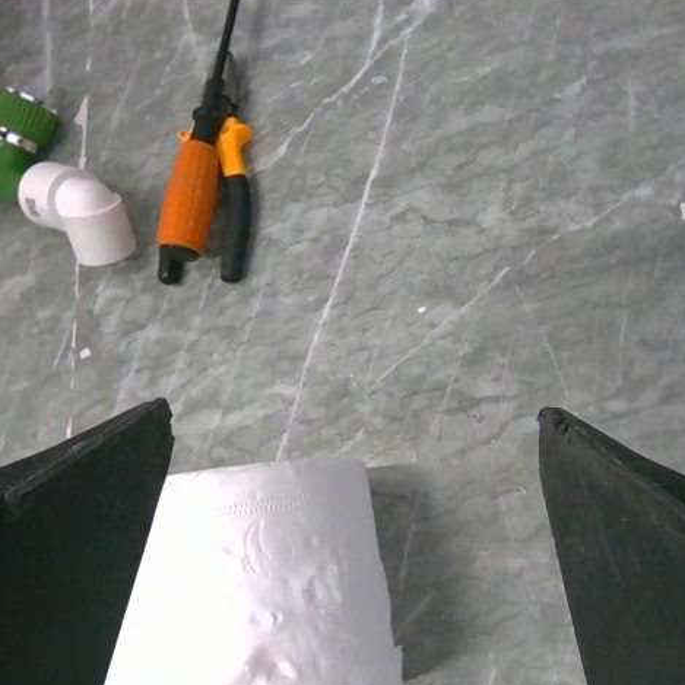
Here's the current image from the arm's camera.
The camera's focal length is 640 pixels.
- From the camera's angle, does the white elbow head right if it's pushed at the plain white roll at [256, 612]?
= yes
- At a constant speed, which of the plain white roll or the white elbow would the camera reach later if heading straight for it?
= the white elbow
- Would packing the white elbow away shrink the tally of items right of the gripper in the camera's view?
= no
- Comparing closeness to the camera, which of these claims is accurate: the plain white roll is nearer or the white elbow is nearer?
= the plain white roll is nearer
